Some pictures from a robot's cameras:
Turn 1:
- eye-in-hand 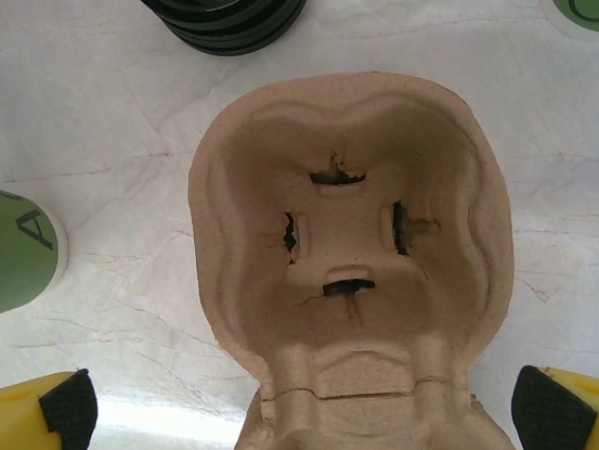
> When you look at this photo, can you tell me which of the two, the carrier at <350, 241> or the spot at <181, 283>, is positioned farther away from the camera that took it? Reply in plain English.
That would be the spot at <181, 283>.
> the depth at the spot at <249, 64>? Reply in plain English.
About 9.7 inches.
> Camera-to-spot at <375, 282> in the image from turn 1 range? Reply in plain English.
About 7.1 inches.
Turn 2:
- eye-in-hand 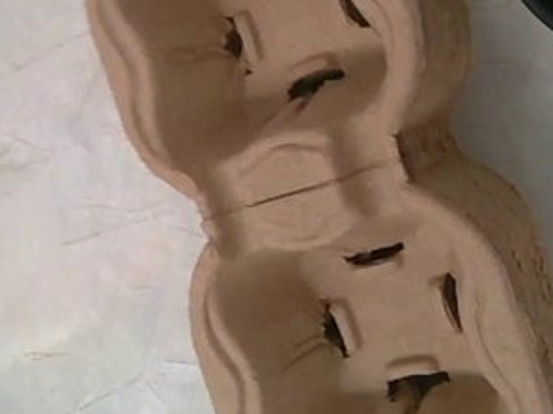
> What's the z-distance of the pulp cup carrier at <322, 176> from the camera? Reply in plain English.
The depth is 8.3 inches.
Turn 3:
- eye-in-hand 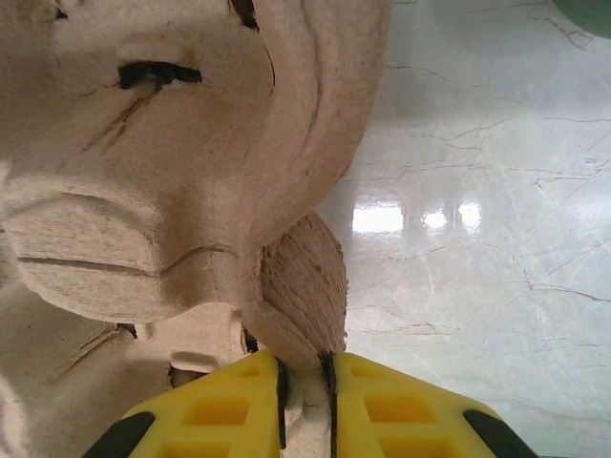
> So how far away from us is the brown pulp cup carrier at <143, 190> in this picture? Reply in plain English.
Close to 2.7 inches.
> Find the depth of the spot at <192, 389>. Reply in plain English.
About 2.8 inches from the camera.
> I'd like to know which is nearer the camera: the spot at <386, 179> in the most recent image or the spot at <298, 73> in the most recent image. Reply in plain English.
The spot at <298, 73> in the most recent image, I think.
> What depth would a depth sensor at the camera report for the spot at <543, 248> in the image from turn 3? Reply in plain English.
I'd say 6.3 inches.
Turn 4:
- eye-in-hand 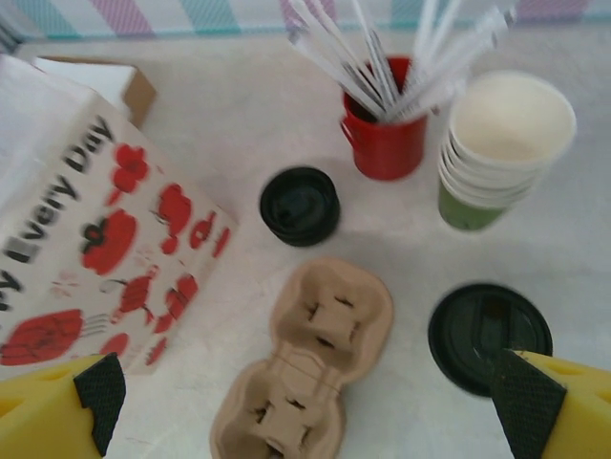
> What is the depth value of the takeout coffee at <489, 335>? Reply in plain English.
It's about 11.2 inches away.
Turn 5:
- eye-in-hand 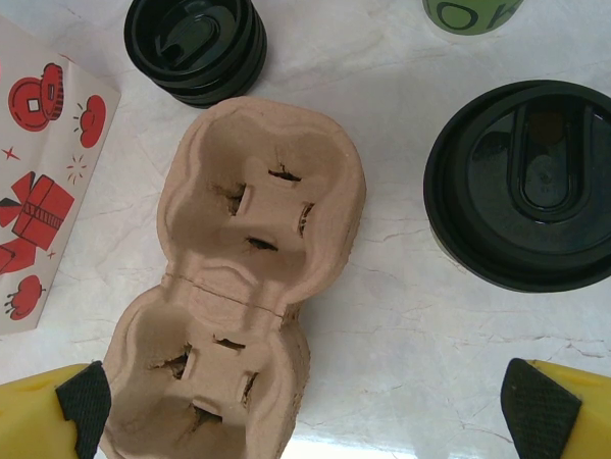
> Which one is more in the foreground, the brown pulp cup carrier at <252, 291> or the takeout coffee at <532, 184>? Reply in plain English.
The takeout coffee is the nearer one.
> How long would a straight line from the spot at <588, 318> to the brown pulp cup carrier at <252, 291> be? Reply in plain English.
8.4 inches or so.
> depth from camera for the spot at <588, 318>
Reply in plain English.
It's about 10.0 inches away.
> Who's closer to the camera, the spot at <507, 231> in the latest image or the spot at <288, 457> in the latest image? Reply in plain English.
The spot at <507, 231> in the latest image is closest.
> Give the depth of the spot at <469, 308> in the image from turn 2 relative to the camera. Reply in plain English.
The camera is 8.0 inches from the spot at <469, 308> in the image from turn 2.
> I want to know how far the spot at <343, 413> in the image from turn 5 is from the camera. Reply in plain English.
Approximately 10.7 inches.
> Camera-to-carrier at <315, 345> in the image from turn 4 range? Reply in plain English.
That's 14.3 inches.
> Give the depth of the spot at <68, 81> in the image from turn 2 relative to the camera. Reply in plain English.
I'd estimate 15.0 inches.
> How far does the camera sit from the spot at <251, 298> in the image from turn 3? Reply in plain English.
It's about 3.0 inches away.
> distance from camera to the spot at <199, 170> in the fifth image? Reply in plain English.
The camera is 8.7 inches from the spot at <199, 170> in the fifth image.
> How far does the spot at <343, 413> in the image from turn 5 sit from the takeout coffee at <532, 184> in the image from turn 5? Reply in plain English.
Looks like 7.6 inches.
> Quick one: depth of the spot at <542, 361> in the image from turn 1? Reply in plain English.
Maybe 9.1 inches.
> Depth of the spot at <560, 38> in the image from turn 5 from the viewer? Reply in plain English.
Close to 10.9 inches.
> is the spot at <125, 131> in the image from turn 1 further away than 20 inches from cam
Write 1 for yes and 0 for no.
0
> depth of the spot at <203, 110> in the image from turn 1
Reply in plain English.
About 9.7 inches.
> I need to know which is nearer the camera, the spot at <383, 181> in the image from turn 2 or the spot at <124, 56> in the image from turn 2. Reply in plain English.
Pretty sure it's the spot at <383, 181> in the image from turn 2.
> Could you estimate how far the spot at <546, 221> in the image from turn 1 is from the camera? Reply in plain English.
It's roughly 9.2 inches from the lens.
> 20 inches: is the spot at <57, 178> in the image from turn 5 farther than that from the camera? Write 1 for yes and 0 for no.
0
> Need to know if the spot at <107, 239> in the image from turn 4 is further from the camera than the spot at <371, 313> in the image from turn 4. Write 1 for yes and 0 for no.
0
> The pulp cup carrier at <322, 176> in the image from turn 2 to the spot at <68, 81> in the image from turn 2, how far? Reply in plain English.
That's roughly 8.5 inches.
